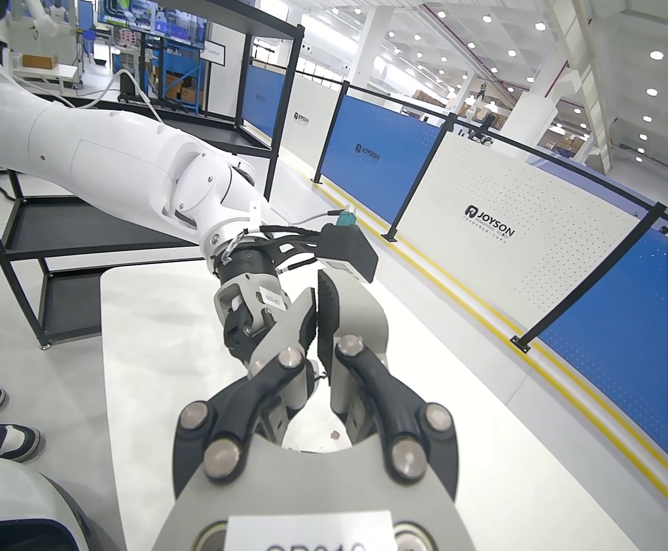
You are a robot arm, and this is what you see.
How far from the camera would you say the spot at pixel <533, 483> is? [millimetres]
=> Roughly 365 mm from the viewpoint.
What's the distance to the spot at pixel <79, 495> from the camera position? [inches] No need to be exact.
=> Approximately 20 in.
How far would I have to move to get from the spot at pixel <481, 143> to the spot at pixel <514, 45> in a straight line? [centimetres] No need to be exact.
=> I'd say 423 cm.
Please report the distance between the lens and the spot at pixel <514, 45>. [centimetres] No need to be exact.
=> I'd say 383 cm.
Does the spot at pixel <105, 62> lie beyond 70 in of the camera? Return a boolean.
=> True
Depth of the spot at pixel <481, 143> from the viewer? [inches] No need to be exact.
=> 59 in from the camera.
